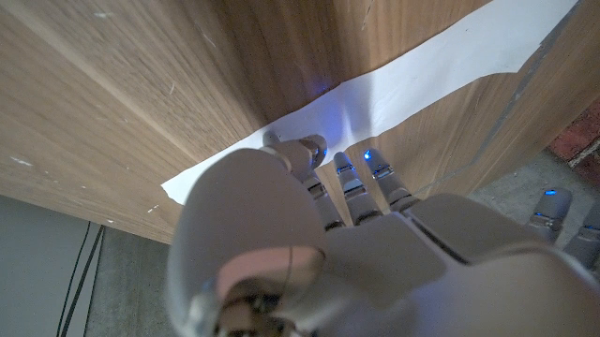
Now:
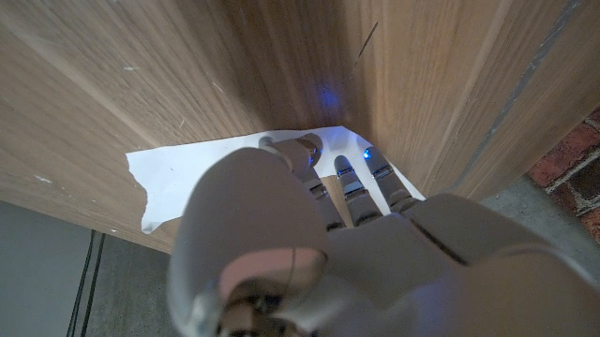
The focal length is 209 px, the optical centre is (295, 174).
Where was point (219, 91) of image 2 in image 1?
[213, 48]
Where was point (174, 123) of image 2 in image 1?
[164, 90]
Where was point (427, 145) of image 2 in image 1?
[446, 114]
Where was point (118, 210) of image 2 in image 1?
[112, 197]
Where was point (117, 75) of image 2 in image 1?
[90, 26]
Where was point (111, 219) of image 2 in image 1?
[105, 208]
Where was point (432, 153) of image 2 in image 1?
[451, 125]
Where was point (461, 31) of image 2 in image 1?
out of view
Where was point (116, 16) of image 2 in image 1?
out of view
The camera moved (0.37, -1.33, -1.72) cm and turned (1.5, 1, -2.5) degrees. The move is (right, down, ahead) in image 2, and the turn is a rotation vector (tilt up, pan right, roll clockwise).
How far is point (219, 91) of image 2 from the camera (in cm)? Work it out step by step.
In image 1: (213, 48)
Lens distortion: small, but non-square pixels can throw off triangulation
Estimated depth: about 12.8 cm
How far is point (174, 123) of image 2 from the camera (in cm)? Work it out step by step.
In image 1: (164, 90)
Lens distortion: small, but non-square pixels can throw off triangulation
Estimated depth: about 13.4 cm
